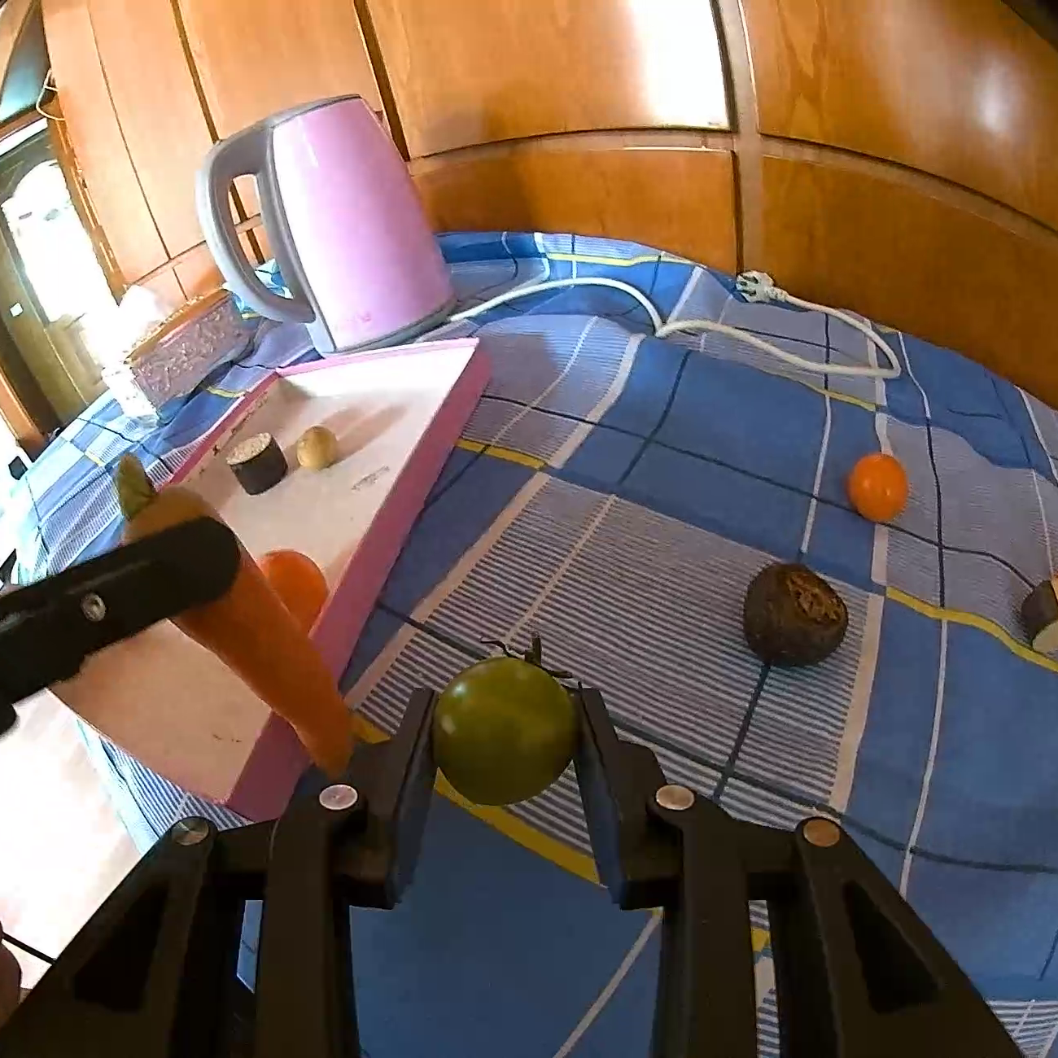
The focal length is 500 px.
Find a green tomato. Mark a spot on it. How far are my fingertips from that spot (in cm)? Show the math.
Where the fingertips would meet: pixel (508, 705), depth ≈ 12.9 cm
Green tomato: pixel (505, 741), depth ≈ 9.7 cm
Forward = object depth - fingertip depth = 9.7 - 12.9 = -3.2 cm
Right of the fingertips ≈ -0.1 cm
Down from the fingertips ≈ -0.1 cm
Straight-line distance = √(forward² + right² + down²) = √((-3.2)² + (-0.1)² + (-0.1)²) = 3.2 cm
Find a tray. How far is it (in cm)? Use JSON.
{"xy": [426, 481], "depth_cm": 24.4}
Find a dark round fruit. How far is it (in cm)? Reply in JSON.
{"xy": [794, 617], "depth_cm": 15.4}
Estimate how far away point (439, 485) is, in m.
0.257
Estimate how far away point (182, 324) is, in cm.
43.5
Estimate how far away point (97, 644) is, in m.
0.072
